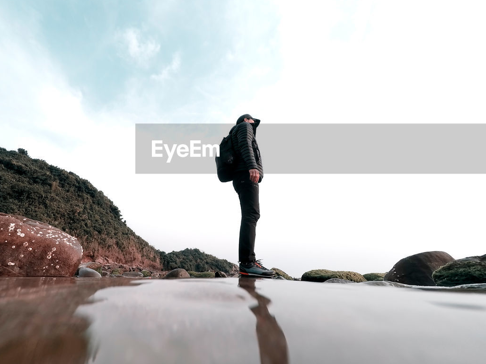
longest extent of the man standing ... 1.58 m
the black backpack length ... 0.50 m
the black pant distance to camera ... 3.16 m
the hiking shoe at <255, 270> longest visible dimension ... 0.32 m
